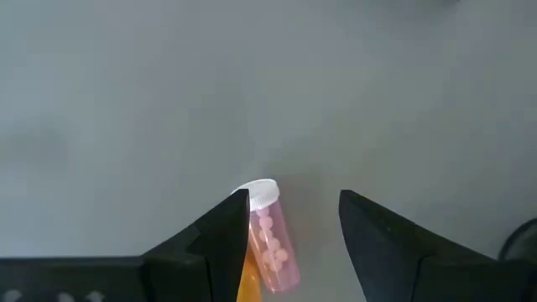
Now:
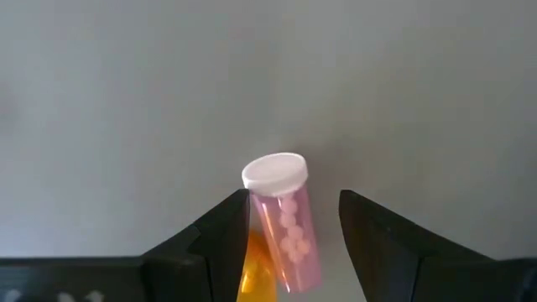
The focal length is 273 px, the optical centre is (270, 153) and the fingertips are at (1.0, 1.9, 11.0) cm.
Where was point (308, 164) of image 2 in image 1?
[279, 186]
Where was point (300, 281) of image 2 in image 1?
[282, 284]
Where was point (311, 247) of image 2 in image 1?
[289, 255]
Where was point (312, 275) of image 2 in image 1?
[293, 279]
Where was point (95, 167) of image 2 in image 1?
[115, 188]
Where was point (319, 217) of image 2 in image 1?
[293, 231]
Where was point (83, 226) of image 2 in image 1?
[98, 239]
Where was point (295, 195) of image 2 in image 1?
[270, 213]
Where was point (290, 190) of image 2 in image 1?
[266, 205]
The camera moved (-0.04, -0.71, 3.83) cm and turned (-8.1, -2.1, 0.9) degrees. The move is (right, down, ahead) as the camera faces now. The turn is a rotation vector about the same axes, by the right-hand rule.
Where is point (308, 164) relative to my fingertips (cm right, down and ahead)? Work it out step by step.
In image 1: (279, 186)
Lens distortion: small, but the point shifts too little to triangulate reliably
Estimated depth ≈ 13.1 cm
Right of the camera = (x - centre x) · depth / focal length = (308 - 270) · 13.1 / 273 = 1.8 cm
Down from the camera = (y - centre y) · depth / focal length = (164 - 153) · 13.1 / 273 = 0.5 cm
Offset = (right, down, depth) - fingertips = (1.8, 0.5, 13.1) - (1.0, 1.9, 11.0) = (0.8, -1.4, 2.1) cm
If I closed now, would that point be between the fingertips? no
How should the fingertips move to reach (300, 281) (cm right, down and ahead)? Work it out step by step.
In image 1: (282, 284)
Lens distortion: small
Corrected for the turn = (282, 284) rotated by (8.1, 2.1, -0.9) degrees = (293, 239)
Shift in y = 239 - 281 = -42 px
Pixels from centre = 239 - 153 = 86 px
Depth = (focal length · move down - pixels from centre · move ahead) / shift = (273 · (-0.71) - 86 · 3.83) / (-42) = (-193.83 - 329.38) / (-42) = -523.21 / (-42) = 12.5 cm
Right of the camera = (x - centre x) · depth / focal length = (300 - 270) · 12.5 / 273 = 1.4 cm
Down from the camera = (y - centre y) · depth / focal length = (281 - 153) · 12.5 / 273 = 5.9 cm
Offset = (right, down, depth) - fingertips = (1.4, 5.9, 12.5) - (1.0, 1.9, 11.0) = (0.4, 4.0, 1.5) cm
If I closed now, would that point be between the fingertips? no
